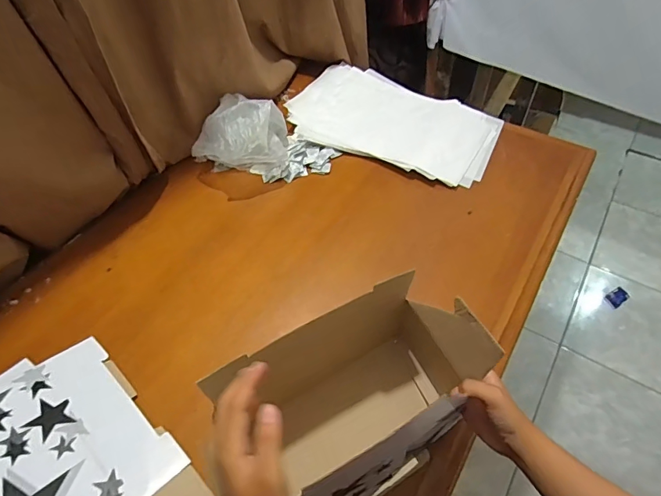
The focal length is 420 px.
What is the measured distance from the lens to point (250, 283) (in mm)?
728

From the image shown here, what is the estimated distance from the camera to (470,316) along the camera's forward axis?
0.458 metres

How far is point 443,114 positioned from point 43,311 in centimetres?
87.7

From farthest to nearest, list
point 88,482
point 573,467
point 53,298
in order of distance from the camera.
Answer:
point 53,298 > point 88,482 > point 573,467

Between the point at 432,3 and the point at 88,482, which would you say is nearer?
the point at 88,482

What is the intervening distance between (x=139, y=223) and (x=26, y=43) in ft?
1.150

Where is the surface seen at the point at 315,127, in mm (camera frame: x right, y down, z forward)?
(-33, -267, 923)

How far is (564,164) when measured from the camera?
33.52 inches

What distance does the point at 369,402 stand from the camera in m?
0.601

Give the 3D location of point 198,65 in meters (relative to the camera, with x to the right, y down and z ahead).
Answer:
(-0.251, -0.346, 0.793)

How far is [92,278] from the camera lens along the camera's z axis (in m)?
0.749

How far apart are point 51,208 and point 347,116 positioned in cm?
61.2

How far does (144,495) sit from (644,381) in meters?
1.451

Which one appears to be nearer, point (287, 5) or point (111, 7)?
point (111, 7)

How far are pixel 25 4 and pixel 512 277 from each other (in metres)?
0.811

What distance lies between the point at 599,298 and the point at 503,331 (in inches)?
43.28

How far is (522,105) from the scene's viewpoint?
157.7 centimetres

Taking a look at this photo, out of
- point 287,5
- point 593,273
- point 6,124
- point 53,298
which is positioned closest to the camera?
point 6,124

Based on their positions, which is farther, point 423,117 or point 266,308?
point 423,117

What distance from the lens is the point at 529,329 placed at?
138.5cm

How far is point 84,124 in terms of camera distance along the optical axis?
2.240 ft

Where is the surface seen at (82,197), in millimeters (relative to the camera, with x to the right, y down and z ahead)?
(-456, -93, 766)

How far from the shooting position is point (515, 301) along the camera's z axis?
26.95 inches
